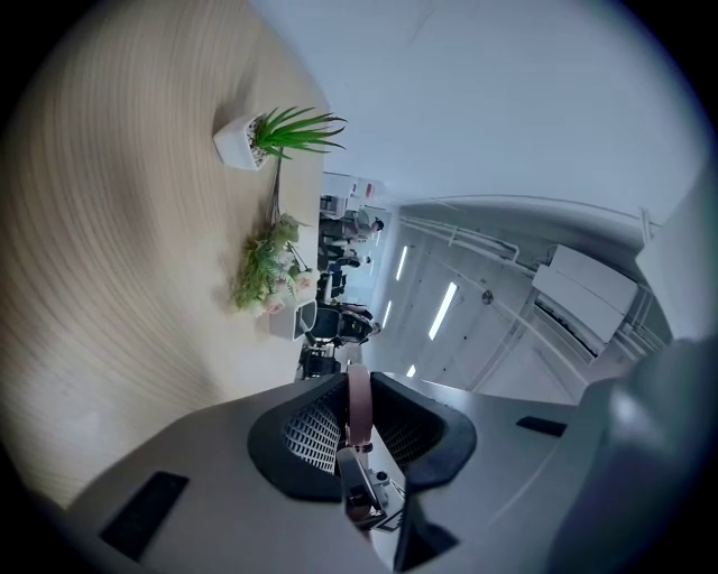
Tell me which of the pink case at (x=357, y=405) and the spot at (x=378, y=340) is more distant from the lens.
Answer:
It's the spot at (x=378, y=340).
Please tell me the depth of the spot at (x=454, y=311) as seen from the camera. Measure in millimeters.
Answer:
Close to 3561 millimeters.
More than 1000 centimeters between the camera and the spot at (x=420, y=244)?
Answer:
Nope
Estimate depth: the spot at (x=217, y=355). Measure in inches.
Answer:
Close to 7.3 inches.
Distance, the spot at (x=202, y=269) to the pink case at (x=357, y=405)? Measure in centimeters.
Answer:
They're about 20.5 centimeters apart.
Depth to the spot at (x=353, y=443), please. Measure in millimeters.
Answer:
Roughly 86 millimeters.
